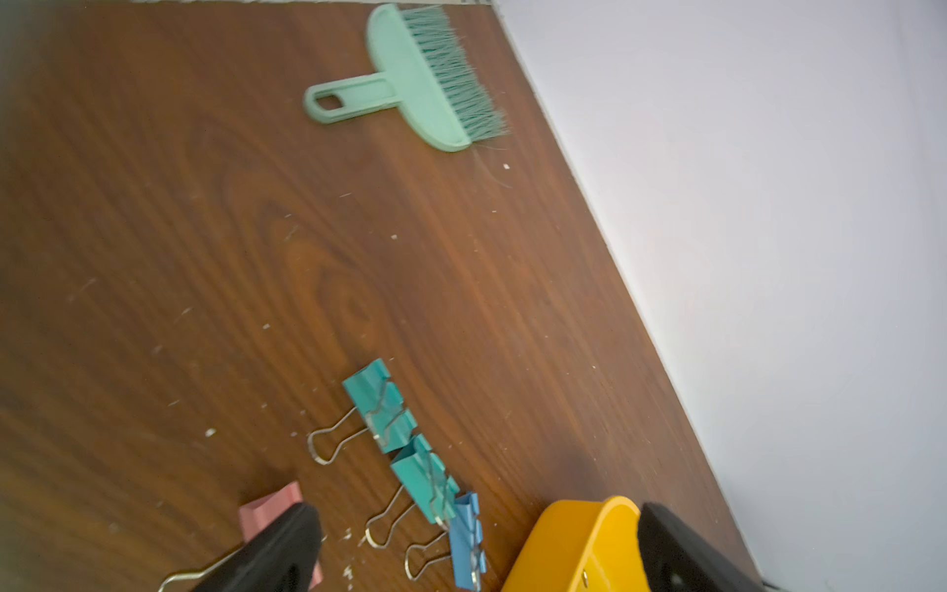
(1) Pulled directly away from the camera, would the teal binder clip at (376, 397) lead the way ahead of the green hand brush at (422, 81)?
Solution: No
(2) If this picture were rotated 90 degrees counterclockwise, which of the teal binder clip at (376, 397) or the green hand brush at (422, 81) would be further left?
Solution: The green hand brush
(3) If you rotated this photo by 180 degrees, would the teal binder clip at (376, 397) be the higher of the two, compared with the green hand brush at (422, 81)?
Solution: Yes
